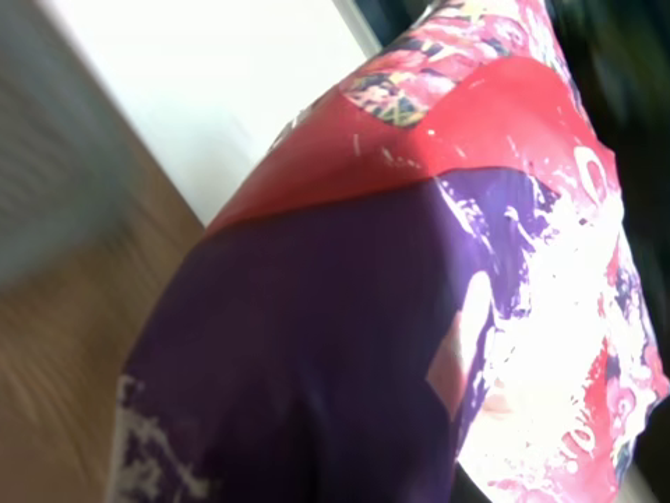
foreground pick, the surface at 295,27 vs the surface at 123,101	The surface at 295,27.
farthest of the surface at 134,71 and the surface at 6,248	The surface at 134,71.
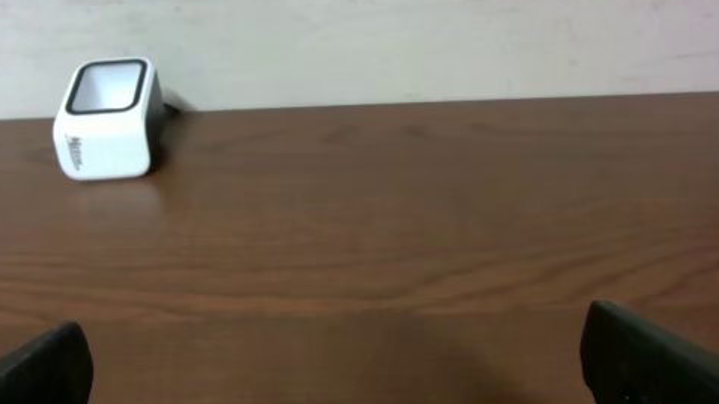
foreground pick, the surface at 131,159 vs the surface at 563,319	The surface at 563,319.
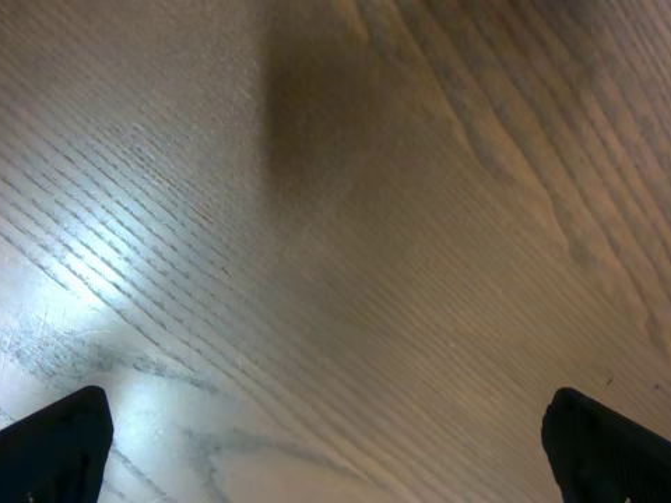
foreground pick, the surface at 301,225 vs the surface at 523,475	The surface at 301,225.
